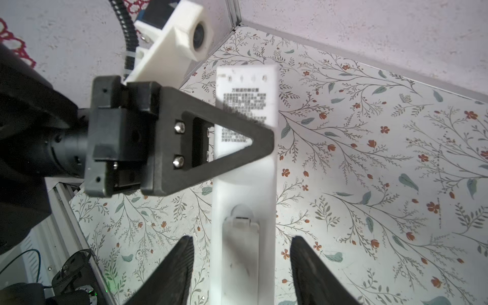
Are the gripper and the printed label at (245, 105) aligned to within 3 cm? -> nope
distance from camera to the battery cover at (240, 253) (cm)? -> 11.6
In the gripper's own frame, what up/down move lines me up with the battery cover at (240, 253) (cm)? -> 2.5 down
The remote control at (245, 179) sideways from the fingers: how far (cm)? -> 0.4 right
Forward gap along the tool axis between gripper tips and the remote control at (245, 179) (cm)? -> 3.8
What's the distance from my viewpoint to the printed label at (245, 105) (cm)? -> 12.5
